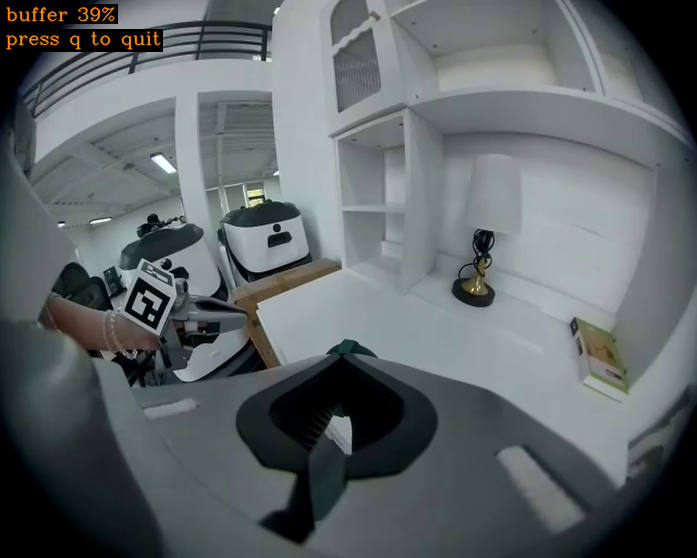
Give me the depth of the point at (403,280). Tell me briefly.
Close to 464 mm.
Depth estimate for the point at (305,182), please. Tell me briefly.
Looks like 1161 mm.
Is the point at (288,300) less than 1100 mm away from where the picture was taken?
yes
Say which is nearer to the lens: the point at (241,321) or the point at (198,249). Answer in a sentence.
The point at (241,321) is closer to the camera.
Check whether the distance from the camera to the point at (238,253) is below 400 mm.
no
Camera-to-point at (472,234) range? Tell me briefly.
About 463 mm.
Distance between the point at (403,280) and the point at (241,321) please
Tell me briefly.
About 415 mm, straight-line.
